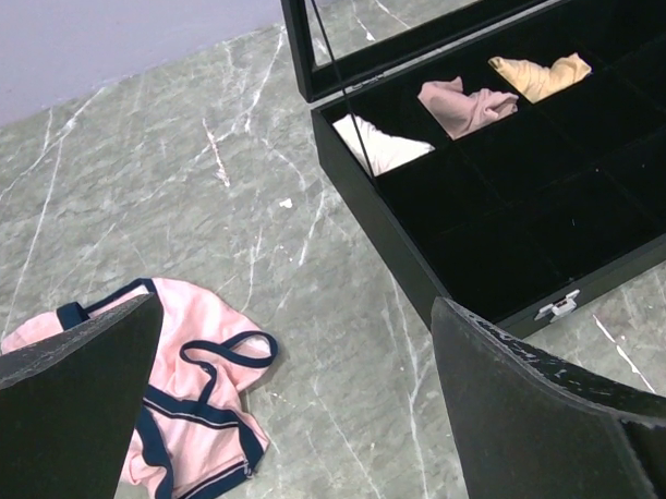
<question>Distance, the pink underwear at <200, 315> to the point at <577, 135>? A rough figure will do.</question>
<answer>Measured point to point, the pink underwear at <200, 315> and the point at <577, 135> are 36cm apart.</answer>
<question>Kindly provide the distance between the point at <541, 354> and the point at <60, 22>. A rough figure will do.</question>
<answer>The 3D distance between the point at <541, 354> and the point at <60, 22> comes to 58cm.</answer>
<question>Is it the point at <60, 22> or the pink underwear at <200, 315> that's farther from the camera?</question>
<answer>Measured from the camera, the farther of the point at <60, 22> and the pink underwear at <200, 315> is the point at <60, 22>.</answer>
<question>If I'm looking through this camera, how far away is the point at <513, 389>? A rough figure will do.</question>
<answer>The point at <513, 389> has a depth from the camera of 9cm.</answer>
<question>Which of these is closer to the viewer: the point at <60, 128> or the point at <89, 474>?</question>
<answer>Depth-wise, of the point at <60, 128> and the point at <89, 474>, the nearer is the point at <89, 474>.</answer>
<question>What's the distance from my viewpoint to the point at <541, 354>? A rough figure will do.</question>
<answer>The camera sees the point at <541, 354> at a depth of 10cm.</answer>
